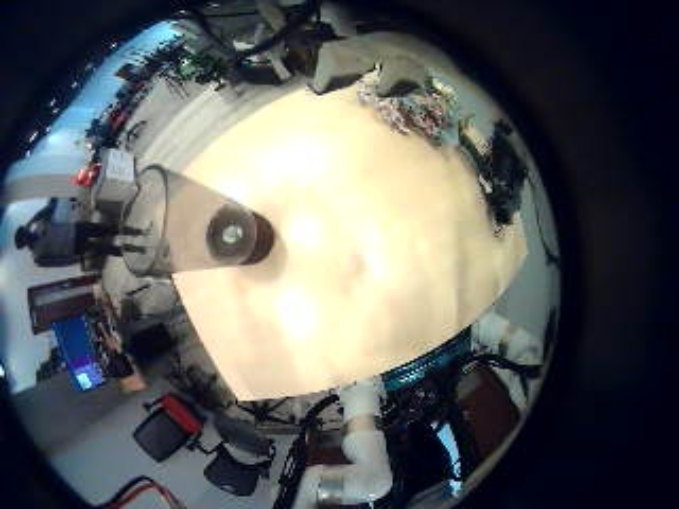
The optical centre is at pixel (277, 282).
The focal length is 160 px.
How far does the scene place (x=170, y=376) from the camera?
1.760m

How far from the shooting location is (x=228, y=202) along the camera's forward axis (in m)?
0.193

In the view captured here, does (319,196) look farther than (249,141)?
No

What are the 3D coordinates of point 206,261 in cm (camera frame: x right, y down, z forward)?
(-8.8, -2.6, 19.0)

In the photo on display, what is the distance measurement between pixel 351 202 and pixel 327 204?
0.158ft

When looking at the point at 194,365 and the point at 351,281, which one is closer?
the point at 351,281

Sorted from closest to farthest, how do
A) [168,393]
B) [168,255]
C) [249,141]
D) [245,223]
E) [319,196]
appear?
[168,255] → [245,223] → [319,196] → [249,141] → [168,393]

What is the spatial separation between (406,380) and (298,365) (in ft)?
1.133

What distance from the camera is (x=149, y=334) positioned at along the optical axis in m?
1.656

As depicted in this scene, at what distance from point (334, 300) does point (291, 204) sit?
8.81 inches

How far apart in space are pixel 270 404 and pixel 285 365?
1386 mm

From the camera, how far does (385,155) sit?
9.32 inches

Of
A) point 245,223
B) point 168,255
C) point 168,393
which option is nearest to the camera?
point 168,255

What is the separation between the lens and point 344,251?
0.302 meters

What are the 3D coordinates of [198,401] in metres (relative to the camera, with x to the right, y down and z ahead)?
(-1.034, 1.593, 1.649)

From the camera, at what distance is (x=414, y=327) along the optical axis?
27.3 cm

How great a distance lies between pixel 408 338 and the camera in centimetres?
28.0

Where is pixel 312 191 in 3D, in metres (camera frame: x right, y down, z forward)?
(0.077, -0.190, 0.302)

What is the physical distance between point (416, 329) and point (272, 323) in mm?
340

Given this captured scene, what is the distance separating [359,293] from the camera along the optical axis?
30.5 cm

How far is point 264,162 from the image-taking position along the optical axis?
320 millimetres

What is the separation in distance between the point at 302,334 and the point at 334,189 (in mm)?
325

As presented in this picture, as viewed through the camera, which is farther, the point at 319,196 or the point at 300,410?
the point at 300,410
